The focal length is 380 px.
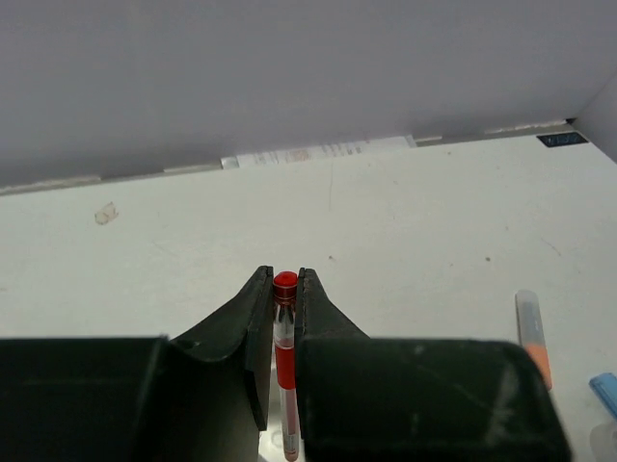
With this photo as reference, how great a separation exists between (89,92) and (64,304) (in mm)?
227

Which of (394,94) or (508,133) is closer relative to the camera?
(394,94)

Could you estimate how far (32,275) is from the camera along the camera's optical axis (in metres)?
0.378

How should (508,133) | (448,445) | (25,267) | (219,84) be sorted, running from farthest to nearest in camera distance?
(508,133)
(219,84)
(25,267)
(448,445)

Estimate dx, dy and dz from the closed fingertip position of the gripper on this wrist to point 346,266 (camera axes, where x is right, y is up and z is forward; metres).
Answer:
(0.058, -0.020, 0.293)

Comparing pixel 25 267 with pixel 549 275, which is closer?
pixel 25 267

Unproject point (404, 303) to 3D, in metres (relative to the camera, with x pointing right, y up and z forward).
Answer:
(0.115, -0.077, 0.423)

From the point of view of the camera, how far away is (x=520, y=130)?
714 millimetres

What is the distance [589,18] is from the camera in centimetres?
57.0

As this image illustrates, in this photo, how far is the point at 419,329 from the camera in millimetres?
406

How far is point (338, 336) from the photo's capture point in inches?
3.14

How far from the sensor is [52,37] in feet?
1.172

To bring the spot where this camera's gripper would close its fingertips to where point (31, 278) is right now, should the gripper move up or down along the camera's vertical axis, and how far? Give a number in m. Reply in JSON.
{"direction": "down", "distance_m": 0.028}

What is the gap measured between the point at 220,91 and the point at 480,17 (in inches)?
14.26

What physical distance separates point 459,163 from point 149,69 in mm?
462

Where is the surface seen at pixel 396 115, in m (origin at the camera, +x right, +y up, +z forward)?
(0.150, 0.188, 0.594)

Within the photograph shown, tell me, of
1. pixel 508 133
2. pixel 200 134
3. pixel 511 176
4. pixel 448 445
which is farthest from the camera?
pixel 508 133

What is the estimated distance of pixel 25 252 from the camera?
15.46 inches

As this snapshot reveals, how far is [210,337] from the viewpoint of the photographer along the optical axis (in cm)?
8.0

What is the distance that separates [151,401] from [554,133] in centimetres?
85.9

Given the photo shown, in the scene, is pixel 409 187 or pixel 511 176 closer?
pixel 409 187

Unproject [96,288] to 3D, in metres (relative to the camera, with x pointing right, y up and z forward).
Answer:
(-0.207, -0.054, 0.381)

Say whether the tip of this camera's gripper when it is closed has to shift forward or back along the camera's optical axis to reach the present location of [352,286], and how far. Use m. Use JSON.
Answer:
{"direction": "forward", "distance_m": 0.277}

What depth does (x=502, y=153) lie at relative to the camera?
0.633m

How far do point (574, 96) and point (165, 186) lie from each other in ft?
2.486

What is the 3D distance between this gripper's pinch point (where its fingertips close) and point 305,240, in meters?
0.309

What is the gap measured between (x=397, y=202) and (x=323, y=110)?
6.60 inches
